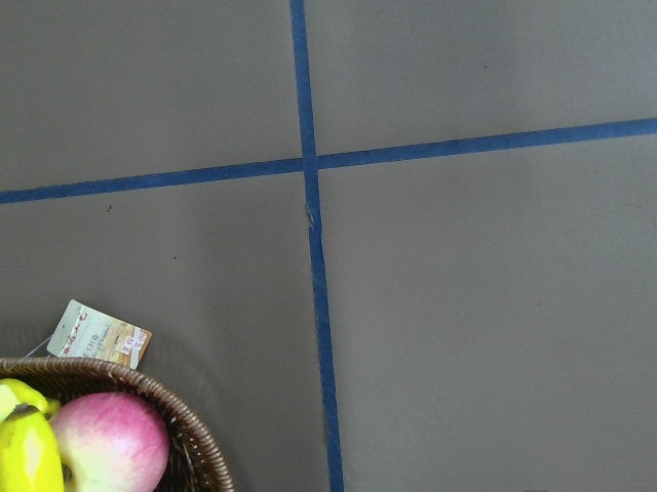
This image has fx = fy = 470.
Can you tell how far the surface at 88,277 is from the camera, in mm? 372
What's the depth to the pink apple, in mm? 296
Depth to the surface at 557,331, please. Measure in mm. 325
